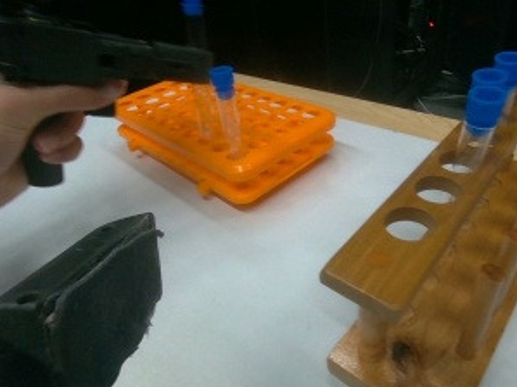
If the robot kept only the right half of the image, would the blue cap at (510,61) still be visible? yes
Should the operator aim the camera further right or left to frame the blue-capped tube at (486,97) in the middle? right
